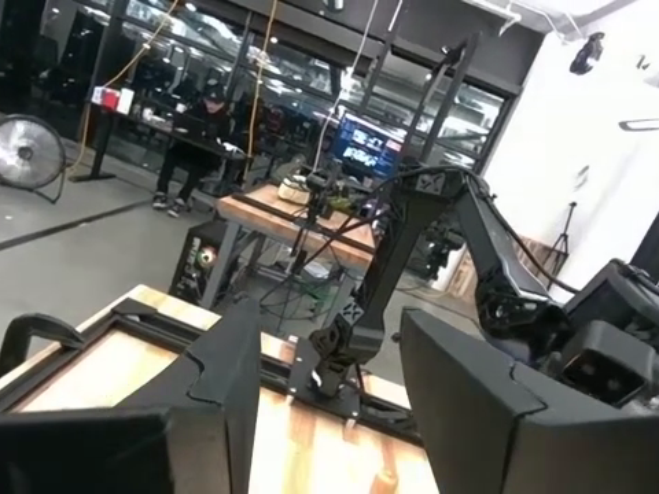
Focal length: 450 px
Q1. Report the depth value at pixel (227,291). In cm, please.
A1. 264.4

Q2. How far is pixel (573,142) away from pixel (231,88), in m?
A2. 3.334

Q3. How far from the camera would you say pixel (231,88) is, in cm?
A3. 440.2

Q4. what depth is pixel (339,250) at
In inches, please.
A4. 77.1

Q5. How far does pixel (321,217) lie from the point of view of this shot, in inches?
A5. 85.1

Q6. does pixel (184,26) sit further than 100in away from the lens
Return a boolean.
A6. True

